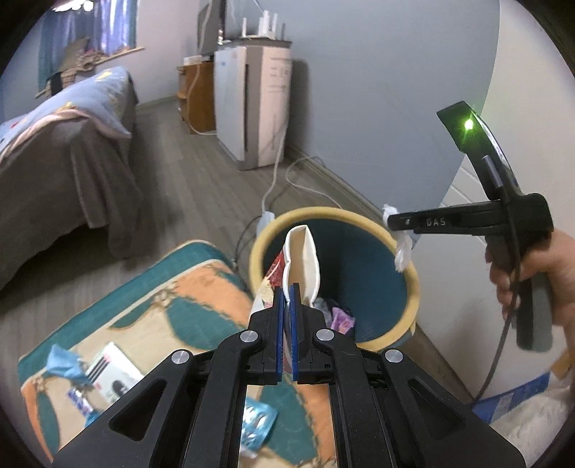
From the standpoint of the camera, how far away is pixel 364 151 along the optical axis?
2.220 feet

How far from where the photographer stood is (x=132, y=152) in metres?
1.075

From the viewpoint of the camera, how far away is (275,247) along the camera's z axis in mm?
335

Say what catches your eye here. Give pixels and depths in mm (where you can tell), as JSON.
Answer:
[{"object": "flattened paper cup", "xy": [302, 259], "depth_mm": 135}, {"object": "cable", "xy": [275, 172]}, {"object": "white appliance", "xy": [259, 108], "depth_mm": 778}, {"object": "patterned rug", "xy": [187, 288], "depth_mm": 280}, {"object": "bed", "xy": [65, 151]}, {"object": "white card box", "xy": [111, 371]}]

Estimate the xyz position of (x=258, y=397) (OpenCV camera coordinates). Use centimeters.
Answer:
(-3.2, 17.6, 19.5)

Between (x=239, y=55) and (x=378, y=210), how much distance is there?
0.758 metres

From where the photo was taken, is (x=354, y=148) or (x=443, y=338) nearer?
(x=443, y=338)

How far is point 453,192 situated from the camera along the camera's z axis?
12.93 inches

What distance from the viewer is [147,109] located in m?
1.922

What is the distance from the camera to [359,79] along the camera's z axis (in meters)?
0.554

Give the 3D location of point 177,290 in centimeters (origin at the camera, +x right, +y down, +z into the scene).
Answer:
(-15.5, 7.4, 27.5)

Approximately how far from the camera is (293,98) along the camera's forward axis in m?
0.862

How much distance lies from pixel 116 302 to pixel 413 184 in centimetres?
74.4

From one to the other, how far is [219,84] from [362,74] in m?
0.657

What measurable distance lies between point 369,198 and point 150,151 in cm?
123.8

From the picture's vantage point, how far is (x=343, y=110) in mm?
676

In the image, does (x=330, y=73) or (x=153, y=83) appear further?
(x=153, y=83)

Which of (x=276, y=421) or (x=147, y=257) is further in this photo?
(x=147, y=257)
